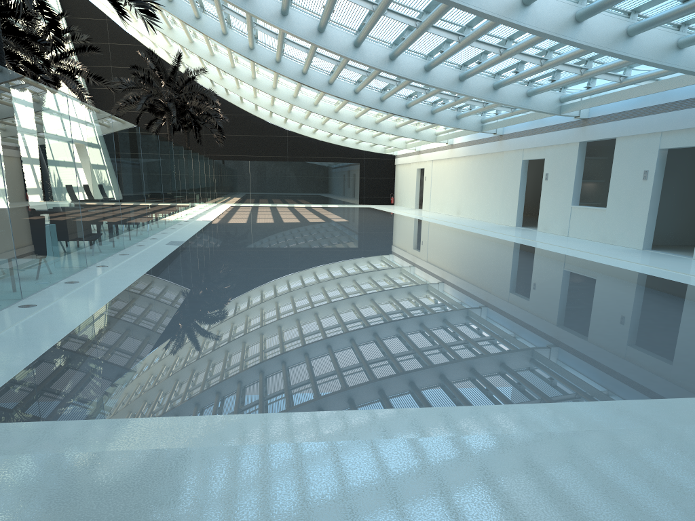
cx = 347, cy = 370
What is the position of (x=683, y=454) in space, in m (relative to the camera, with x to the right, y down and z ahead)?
(1.89, 0.47, 3.32)

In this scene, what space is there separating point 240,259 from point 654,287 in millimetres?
7334

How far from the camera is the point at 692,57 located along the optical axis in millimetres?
10194

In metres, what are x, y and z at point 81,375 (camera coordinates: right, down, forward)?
(-2.08, 0.04, 4.63)

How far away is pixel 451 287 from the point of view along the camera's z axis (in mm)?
8798

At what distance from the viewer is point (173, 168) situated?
19857 mm

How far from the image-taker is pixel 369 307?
24.0 ft

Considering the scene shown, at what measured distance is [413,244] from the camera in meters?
15.0

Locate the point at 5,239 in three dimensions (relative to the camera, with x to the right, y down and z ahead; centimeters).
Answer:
(-393, -151, 680)

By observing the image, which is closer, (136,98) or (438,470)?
(438,470)

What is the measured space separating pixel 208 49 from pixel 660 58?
67.5 feet

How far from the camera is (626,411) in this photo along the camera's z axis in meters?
4.03

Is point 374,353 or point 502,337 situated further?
point 502,337

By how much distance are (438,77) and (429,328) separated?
38.4ft

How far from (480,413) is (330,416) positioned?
1.00 metres

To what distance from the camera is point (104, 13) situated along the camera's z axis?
35.0m

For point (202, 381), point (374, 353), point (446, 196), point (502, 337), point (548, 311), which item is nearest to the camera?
point (202, 381)

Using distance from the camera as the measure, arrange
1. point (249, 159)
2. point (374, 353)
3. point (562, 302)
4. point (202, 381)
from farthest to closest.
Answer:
point (249, 159), point (562, 302), point (374, 353), point (202, 381)

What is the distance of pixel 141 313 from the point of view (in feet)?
22.4

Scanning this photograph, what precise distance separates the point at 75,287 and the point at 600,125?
45.6ft

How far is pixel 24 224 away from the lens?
24.1 ft

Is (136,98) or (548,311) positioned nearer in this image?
(548,311)

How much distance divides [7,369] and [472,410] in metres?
3.65
